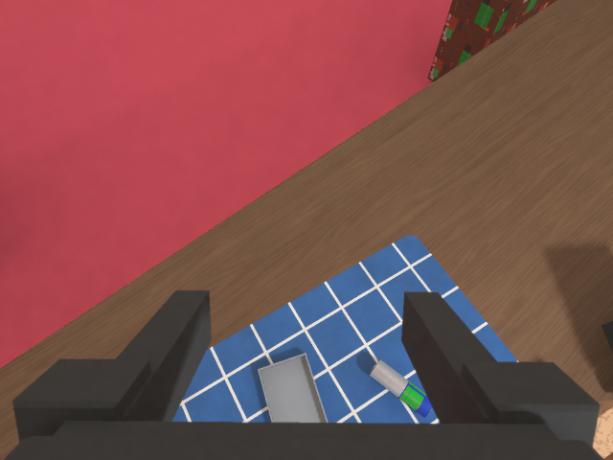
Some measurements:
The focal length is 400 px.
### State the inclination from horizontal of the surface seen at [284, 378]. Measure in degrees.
0°

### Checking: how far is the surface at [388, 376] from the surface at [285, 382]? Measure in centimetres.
11.3cm

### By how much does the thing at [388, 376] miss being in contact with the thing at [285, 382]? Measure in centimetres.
6.0cm

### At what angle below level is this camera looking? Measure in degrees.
62°

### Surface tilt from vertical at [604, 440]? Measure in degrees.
90°

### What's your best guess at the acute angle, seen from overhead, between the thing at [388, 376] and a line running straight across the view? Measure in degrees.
38°

